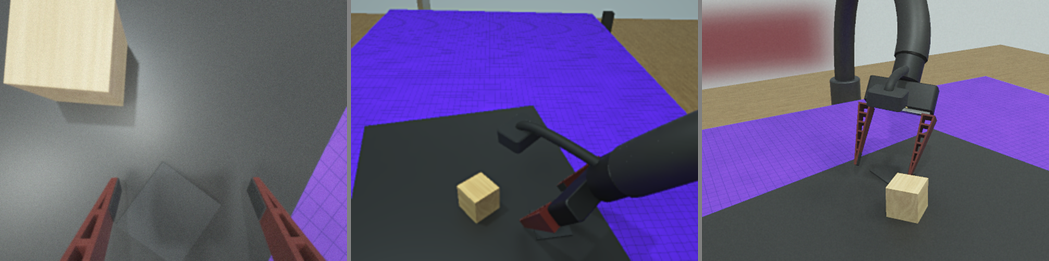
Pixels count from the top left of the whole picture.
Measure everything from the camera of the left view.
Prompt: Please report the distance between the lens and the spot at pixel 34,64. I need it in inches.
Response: 3.4

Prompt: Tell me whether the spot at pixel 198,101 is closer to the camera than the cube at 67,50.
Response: no

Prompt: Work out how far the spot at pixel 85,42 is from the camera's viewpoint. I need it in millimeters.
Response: 89

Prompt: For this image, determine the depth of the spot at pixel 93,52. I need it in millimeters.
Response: 90

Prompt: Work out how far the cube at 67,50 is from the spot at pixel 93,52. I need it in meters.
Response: 0.012

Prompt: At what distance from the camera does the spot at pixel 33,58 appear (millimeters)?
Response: 87

